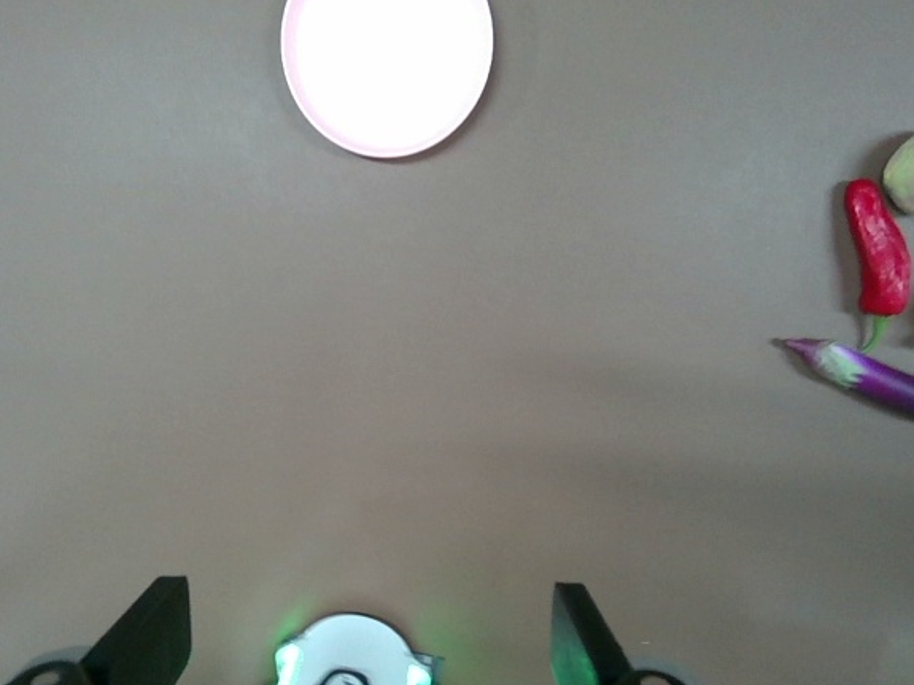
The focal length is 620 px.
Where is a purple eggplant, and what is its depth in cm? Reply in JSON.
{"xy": [848, 369], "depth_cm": 60.4}
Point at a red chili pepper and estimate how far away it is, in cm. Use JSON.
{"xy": [879, 242], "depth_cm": 58.6}
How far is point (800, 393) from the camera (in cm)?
65.3
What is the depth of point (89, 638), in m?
0.78
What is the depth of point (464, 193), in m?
0.62
